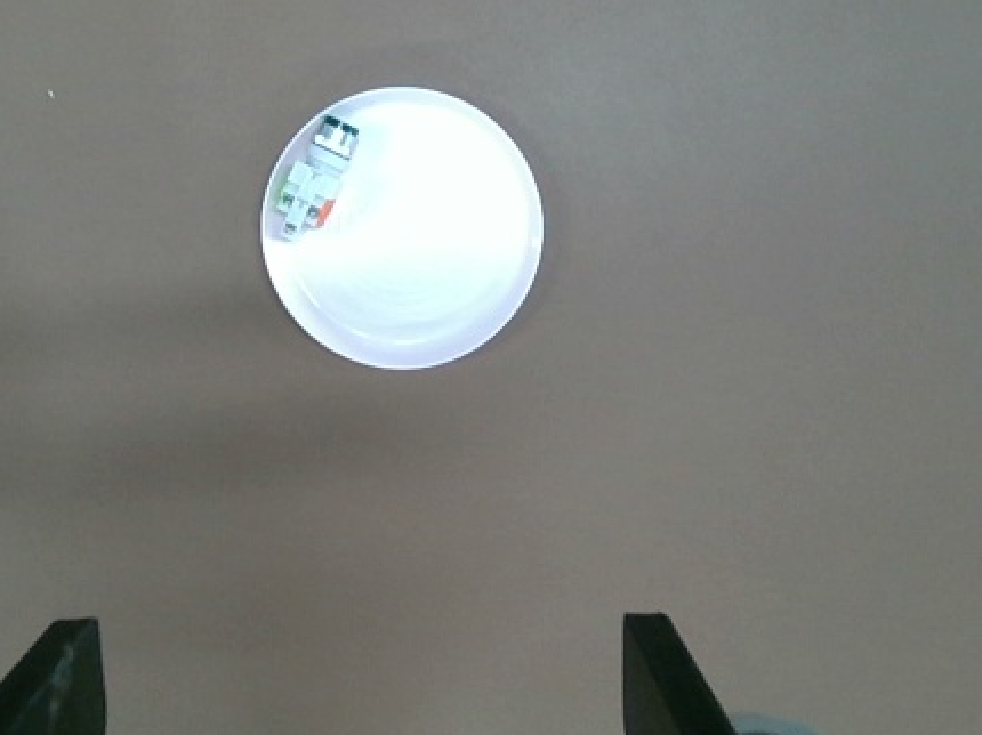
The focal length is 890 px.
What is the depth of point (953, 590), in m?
0.619
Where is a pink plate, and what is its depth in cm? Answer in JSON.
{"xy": [439, 284], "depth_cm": 59.6}
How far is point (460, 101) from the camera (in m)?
0.565
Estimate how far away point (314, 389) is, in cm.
61.1
